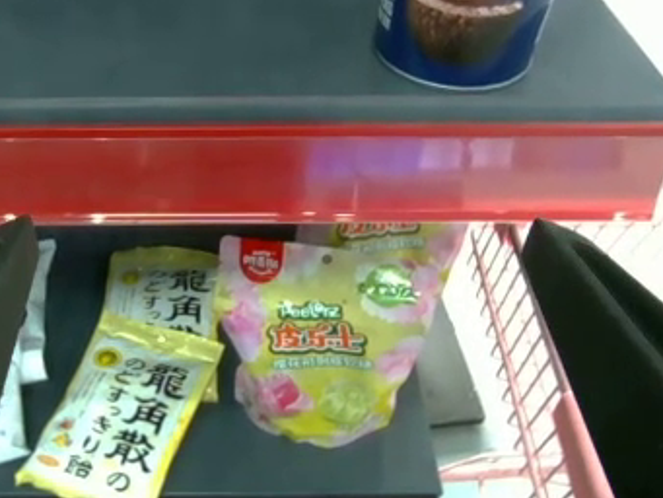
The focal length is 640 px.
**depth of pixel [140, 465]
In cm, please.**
~54.3 cm.

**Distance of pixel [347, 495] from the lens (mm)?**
~579 mm.

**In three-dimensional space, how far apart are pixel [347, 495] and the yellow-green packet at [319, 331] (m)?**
~0.166 m.

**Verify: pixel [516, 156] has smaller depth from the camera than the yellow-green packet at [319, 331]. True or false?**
True.

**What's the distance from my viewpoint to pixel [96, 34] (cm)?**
~27.2 cm.

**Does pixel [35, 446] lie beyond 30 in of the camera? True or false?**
False.

